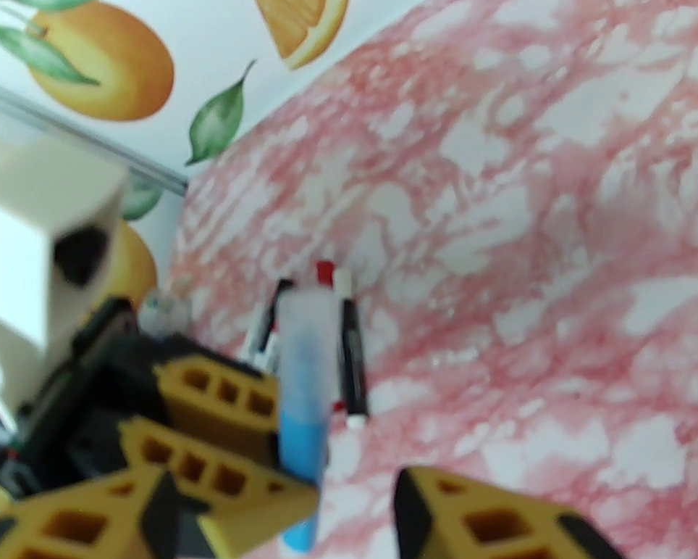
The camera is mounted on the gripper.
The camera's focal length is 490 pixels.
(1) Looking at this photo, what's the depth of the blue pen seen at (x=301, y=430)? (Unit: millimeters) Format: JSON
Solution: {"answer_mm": 131}
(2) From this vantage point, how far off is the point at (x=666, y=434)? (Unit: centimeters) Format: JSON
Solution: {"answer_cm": 20.4}
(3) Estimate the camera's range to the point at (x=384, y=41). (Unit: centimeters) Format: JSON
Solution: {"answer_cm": 53.1}
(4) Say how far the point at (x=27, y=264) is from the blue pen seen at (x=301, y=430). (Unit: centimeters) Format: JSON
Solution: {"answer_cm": 8.5}
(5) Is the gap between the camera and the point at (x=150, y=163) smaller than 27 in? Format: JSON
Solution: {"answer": false}
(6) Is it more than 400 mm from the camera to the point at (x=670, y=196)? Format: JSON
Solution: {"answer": false}
